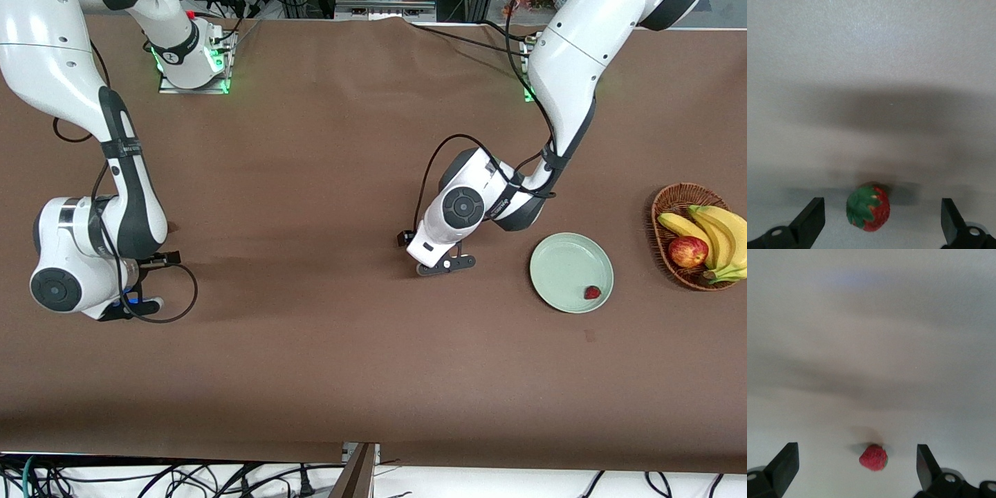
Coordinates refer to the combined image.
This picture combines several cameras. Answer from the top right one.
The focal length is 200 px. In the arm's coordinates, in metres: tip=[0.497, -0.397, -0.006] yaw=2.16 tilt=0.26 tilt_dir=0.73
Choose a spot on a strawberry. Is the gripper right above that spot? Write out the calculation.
Strawberry: at (867, 208)
Spot straight below the gripper: (883, 202)
Gap right in the picture ≈ -0.011 m
Gap up in the picture ≈ 0.013 m (measured parallel to the ground, though from here the point appears below the landing spot)
Picture right, in the arm's axes = (cos(yaw), sin(yaw)) = (cos(2.16), sin(2.16)) = (-0.556, 0.831)
Picture up, in the arm's axes = (-sin(yaw), cos(yaw)) = (-0.831, -0.556)
Move = gap right × picture right + gap up × picture up = -0.011 × (-0.556, 0.831) + 0.013 × (-0.831, -0.556) = (-0.005, -0.016) m
New position = tip + move = (0.497, -0.397) + (-0.005, -0.016) = (0.492, -0.413) m
Length of the move = √((-0.005)² + (-0.016)²) = 0.017 m
Lined up (within 0.02 m)? 0.017 < 0.02, so yes
